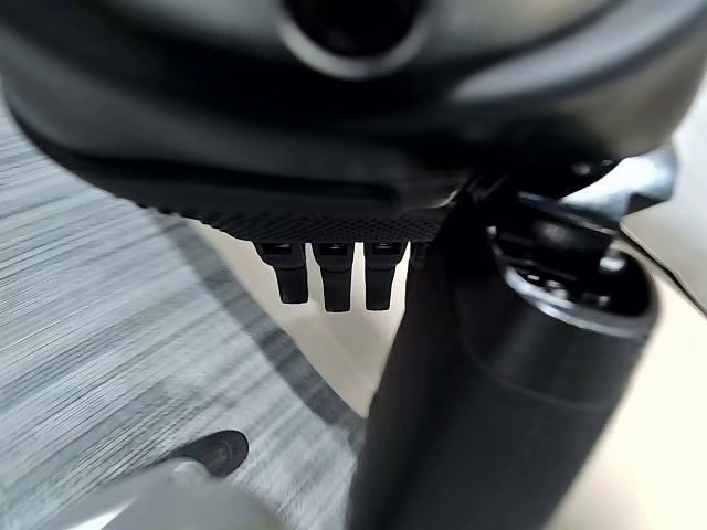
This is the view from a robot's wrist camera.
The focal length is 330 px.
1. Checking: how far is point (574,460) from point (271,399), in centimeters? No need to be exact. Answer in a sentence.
It's about 62 cm.
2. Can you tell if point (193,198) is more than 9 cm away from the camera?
nope
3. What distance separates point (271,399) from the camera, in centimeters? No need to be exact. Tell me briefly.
Somewhere near 62 cm.
